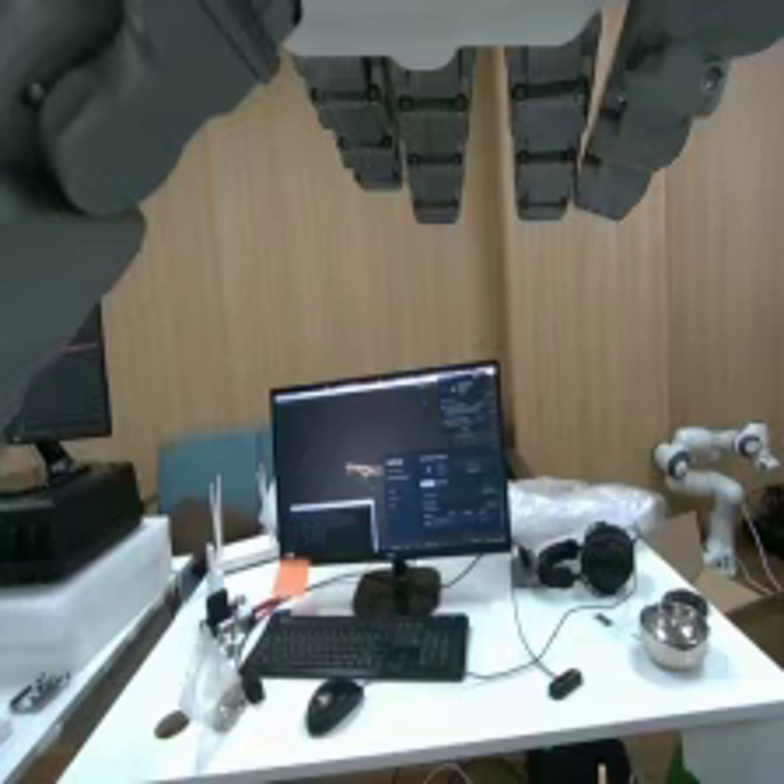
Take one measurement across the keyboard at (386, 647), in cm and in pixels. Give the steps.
Actual span ~ 44.5 cm
Opposite edges: (253, 647), (467, 647)
Apparent span = 467 - 253 = 214 px
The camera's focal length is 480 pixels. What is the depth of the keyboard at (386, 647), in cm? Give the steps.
Depth = focal length * actual span / apparent span = 480 * 44.5 / 214 = 99.8 cm
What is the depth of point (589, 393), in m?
2.57
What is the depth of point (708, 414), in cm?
287.2
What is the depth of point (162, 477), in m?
2.46
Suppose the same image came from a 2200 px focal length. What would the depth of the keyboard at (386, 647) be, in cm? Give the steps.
Depth = focal length * actual span / apparent span = 2200 * 44.5 / 214 = 457.5 cm
